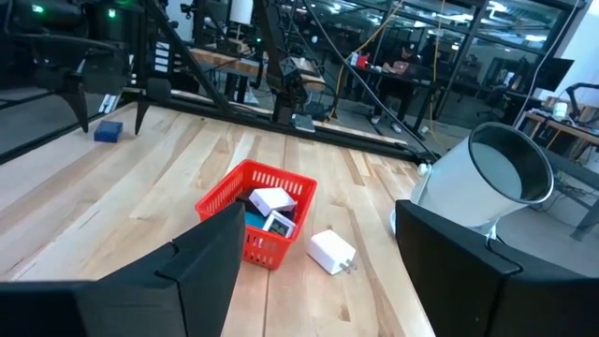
Measured from the camera, the point at x=284, y=300 is 0.307 metres away.
The depth of the point at x=377, y=28 is 3.819 metres.
Of the point at x=575, y=172 and the point at x=256, y=133, the camera is farther from the point at x=575, y=172.
Of the point at x=172, y=121 and the point at x=481, y=140, the one in front from the camera's view is the point at x=481, y=140.
The point at x=284, y=300 lies at a distance from the point at x=377, y=28 of about 4.106 metres.
